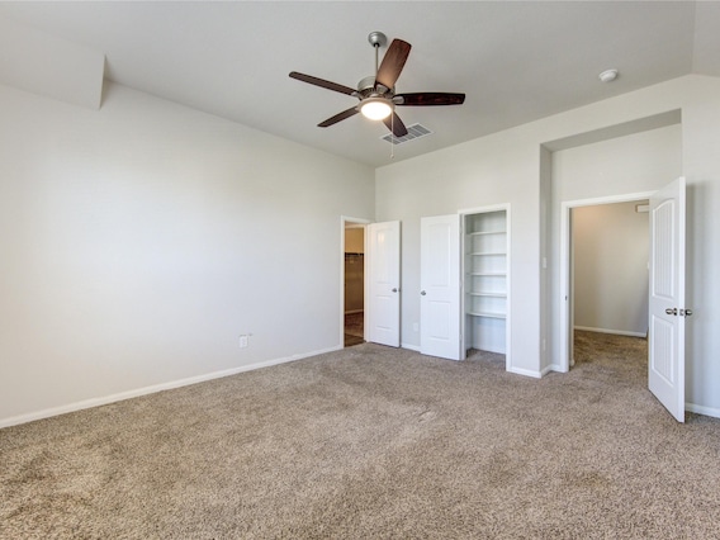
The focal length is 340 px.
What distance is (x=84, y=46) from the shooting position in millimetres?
2823

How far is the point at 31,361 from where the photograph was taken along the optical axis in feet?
9.82

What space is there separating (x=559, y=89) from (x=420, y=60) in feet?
4.94

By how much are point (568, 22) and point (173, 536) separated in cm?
391

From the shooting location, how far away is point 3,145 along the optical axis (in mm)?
2870

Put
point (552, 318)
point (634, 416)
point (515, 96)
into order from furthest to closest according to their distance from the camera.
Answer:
1. point (552, 318)
2. point (515, 96)
3. point (634, 416)

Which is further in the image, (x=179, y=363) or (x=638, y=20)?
(x=179, y=363)

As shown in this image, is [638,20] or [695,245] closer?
[638,20]

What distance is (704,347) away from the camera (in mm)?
2877

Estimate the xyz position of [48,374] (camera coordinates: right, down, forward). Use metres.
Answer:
(-2.67, 0.90, 3.06)

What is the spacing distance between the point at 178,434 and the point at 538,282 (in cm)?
391

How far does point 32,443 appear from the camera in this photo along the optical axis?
8.58 feet

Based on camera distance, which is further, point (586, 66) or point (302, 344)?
point (302, 344)

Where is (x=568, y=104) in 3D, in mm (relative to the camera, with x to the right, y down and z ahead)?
(2229, -1763, 3531)

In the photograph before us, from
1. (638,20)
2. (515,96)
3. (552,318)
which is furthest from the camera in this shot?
(552,318)

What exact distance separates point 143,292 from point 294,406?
191 centimetres

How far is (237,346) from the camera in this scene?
13.8 feet

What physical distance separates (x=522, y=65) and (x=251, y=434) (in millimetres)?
3775

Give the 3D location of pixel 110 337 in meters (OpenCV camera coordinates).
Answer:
(-2.36, 0.64, 3.35)

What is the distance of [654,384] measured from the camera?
3228mm

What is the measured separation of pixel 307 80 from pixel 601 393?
3.93 meters

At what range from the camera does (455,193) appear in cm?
482

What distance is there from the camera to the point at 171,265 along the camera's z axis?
3.71 meters
